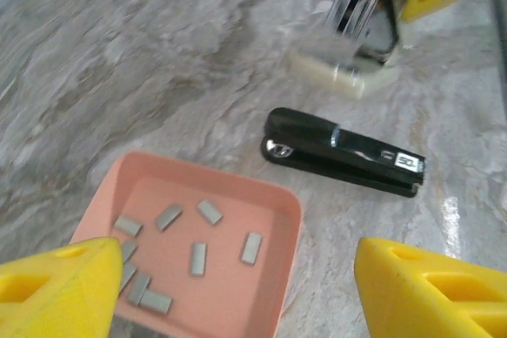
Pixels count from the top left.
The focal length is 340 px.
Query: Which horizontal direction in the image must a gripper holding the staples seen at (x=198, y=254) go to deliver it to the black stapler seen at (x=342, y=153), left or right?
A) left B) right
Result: B)
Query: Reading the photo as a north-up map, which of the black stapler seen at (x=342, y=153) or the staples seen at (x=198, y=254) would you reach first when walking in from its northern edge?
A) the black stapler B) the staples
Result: A)
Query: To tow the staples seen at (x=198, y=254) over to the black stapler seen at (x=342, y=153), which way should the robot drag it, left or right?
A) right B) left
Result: A)
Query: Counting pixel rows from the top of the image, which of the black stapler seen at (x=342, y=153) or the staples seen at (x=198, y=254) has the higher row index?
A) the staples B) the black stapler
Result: A)
